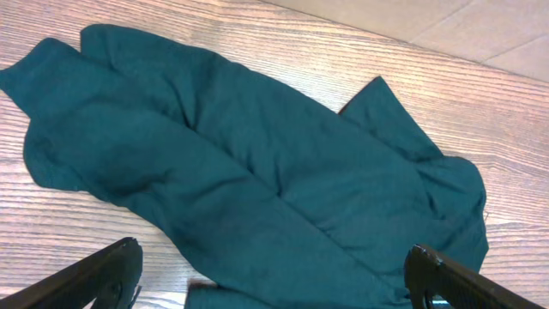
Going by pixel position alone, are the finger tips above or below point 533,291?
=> above
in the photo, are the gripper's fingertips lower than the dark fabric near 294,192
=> yes
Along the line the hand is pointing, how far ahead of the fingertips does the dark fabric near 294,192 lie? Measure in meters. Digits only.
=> 0.226
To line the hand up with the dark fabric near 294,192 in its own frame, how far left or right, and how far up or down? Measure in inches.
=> right 1.0 / down 5.0
